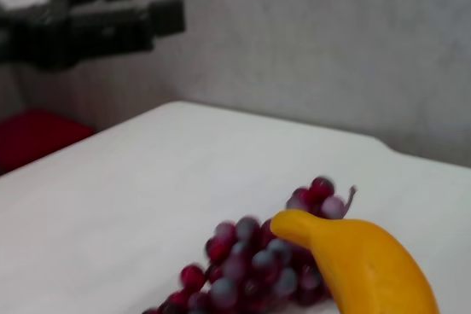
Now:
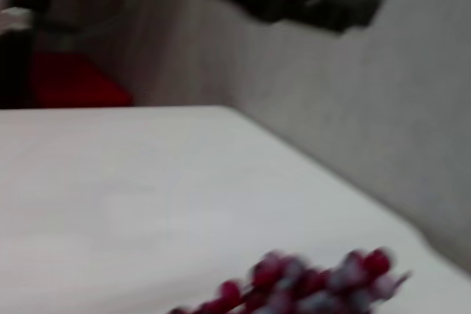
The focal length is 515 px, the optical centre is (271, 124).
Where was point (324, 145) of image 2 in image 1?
[271, 98]
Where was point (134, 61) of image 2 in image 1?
[80, 95]
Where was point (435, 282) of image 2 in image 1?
[404, 180]
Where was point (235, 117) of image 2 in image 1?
[184, 107]
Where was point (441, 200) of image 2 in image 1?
[387, 102]
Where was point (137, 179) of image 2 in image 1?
[100, 207]
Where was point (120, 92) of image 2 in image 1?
[81, 129]
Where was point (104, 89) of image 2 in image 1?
[65, 133]
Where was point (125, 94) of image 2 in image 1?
[86, 129]
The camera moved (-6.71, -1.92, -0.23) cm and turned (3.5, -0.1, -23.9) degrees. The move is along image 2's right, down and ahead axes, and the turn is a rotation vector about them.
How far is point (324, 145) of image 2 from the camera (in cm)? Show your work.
Same point in image 1: (271, 98)
Lens distortion: small
With the camera's turn undone = (271, 98) rotated by (-3.5, 0.1, 23.9) degrees = (276, 131)
Parallax in x = 276 - 324 = -48 px
Pixels from centre = 276 - 271 = 5 px
Depth = (focal length * move right - pixels from centre * move ahead) / parallax = (515 * (-6.71) - 5 * (-0.23)) / (-48) = (-3455.65 - (-1.15)) / (-48) = -3454.5 / (-48) = 72.0 cm
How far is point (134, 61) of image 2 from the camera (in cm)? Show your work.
Same point in image 1: (80, 95)
Lens distortion: small
With the camera's turn undone = (80, 95) rotated by (-3.5, 0.1, 23.9) degrees = (104, 51)
Parallax in x = 104 - 134 = -30 px
Pixels from centre = 104 - 271 = -167 px
Depth = (focal length * move right - pixels from centre * move ahead) / parallax = (515 * (-6.71) - (-167) * (-0.23)) / (-30) = (-3455.65 - 38.41) / (-30) = -3494.06 / (-30) = 116.5 cm
